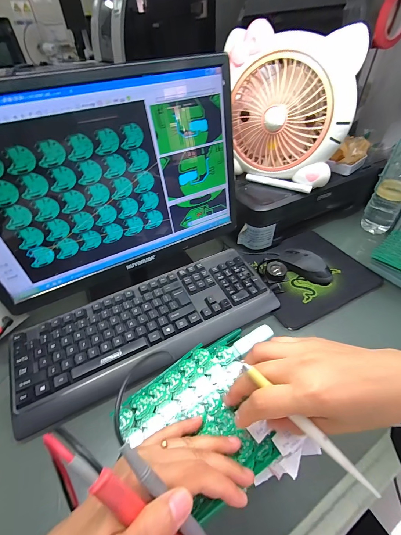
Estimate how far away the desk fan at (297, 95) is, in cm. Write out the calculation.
Edge pixels: (296, 30), (296, 191)
True span ≈ 31.4 cm
Span in the image = 191 − 30 = 161 px
Focal length ≈ 250 px
Depth = focal length × true span / span in the image = 250 × 31.4 / 161 = 48.8 cm
